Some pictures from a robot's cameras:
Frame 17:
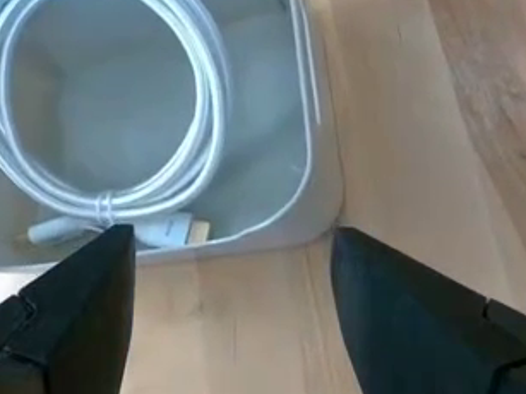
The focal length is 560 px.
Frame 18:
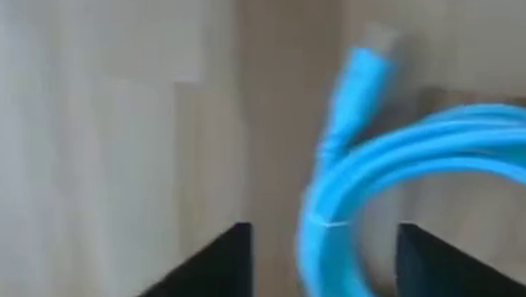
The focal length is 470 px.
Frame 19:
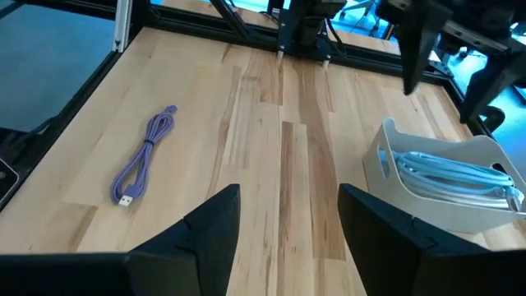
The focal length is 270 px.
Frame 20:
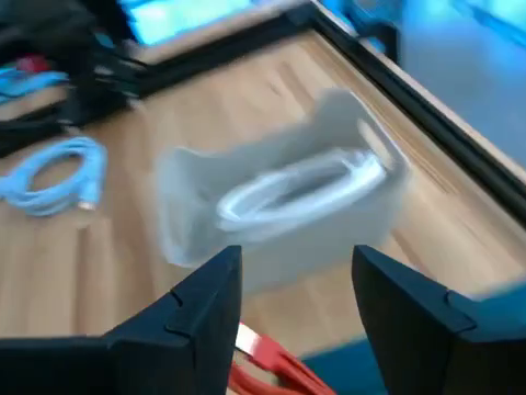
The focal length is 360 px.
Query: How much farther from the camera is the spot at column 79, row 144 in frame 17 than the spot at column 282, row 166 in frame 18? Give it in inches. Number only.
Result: 4.4
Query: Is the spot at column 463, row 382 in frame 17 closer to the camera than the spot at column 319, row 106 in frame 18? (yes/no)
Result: yes
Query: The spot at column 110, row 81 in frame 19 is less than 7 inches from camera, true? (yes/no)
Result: no
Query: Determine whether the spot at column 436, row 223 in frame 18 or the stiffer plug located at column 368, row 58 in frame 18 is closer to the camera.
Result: stiffer plug located at column 368, row 58 in frame 18
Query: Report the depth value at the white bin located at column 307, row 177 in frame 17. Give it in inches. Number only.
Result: 7.5
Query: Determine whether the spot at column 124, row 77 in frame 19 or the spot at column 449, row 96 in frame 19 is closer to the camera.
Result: spot at column 124, row 77 in frame 19
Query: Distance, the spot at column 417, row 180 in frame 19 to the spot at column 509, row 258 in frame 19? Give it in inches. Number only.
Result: 13.8
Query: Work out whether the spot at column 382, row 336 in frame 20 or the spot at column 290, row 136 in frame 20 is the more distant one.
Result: spot at column 290, row 136 in frame 20
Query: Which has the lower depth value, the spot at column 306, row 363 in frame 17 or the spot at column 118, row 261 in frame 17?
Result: spot at column 118, row 261 in frame 17
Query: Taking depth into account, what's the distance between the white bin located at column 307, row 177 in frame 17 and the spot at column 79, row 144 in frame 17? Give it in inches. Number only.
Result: 7.2
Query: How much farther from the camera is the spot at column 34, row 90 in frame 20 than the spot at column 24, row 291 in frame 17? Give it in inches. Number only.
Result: 23.6
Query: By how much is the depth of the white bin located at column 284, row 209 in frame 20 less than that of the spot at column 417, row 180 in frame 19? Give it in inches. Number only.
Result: 4.0
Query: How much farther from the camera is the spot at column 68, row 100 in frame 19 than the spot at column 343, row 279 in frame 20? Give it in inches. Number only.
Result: 4.1
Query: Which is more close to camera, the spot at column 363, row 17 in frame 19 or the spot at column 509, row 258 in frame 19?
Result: spot at column 509, row 258 in frame 19
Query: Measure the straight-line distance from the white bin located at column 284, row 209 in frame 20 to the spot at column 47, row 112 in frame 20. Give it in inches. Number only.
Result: 20.5
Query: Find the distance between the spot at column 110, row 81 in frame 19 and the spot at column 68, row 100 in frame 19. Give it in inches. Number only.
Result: 2.8
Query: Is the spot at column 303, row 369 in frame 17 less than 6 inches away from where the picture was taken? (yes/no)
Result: no
